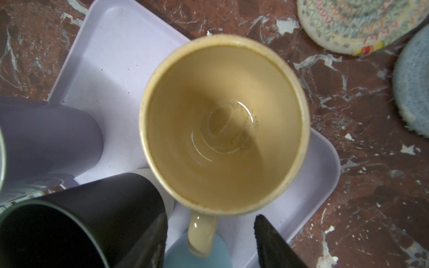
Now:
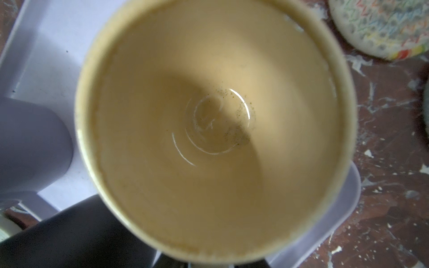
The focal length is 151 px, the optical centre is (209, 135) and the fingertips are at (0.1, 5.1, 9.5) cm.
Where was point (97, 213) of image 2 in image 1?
[123, 183]
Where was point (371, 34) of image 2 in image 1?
[335, 36]
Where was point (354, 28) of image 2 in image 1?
[320, 33]
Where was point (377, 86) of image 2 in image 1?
[349, 78]
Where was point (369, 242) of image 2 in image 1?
[360, 221]
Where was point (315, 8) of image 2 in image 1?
[288, 21]
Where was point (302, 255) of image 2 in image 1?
[294, 230]
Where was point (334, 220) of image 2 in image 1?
[320, 197]
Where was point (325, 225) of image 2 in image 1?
[312, 202]
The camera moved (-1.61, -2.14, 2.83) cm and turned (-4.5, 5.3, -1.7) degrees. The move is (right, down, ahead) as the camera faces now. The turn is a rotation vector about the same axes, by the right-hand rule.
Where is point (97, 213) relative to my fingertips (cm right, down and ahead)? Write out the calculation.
In image 1: (123, 183)
Lens distortion: small
Without the rotation = (123, 183) rotated by (4.5, -5.3, 1.7) degrees = (104, 170)
Parallax in y = 170 − 213 = -43 px
Pixels from centre = 170 − 135 = 35 px
Depth = (focal length × move down − pixels from centre × move ahead) ÷ parallax = (151 × (-2.14) − 35 × 2.83) ÷ (-43) = (-323.14 − 99.05) ÷ (-43) = -422.19 ÷ (-43) = 9.8 cm
Right of the camera ≈ -7.3 cm
Down from the camera ≈ 4.7 cm
Offset = (right, down, depth) − fingertips = (-7.3, 4.7, 9.8) − (0.1, 5.1, 9.5) = (-7.4, -0.4, 0.3) cm
Between the fingers? no
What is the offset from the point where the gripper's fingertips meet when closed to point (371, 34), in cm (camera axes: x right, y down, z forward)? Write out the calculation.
In image 1: (335, 36)
Lens distortion: small
Without the rotation = (335, 36) rotated by (4.5, -5.3, 1.7) degrees = (322, 30)
Parallax in x = 322 − 371 = -49 px
Pixels from centre = 322 − 209 = 113 px
Depth = (focal length × move right − pixels from centre × move ahead) ÷ parallax = (151 × (-1.61) − 113 × 2.83) ÷ (-49) = (-243.11 − 319.79) ÷ (-49) = -562.9 ÷ (-49) = 11.5 cm
Right of the camera ≈ 12.4 cm
Down from the camera ≈ -7.1 cm
Offset = (right, down, depth) − fingertips = (12.4, -7.1, 11.5) − (0.1, 5.1, 9.5) = (12.3, -12.2, 2.0) cm
Between the fingers? no
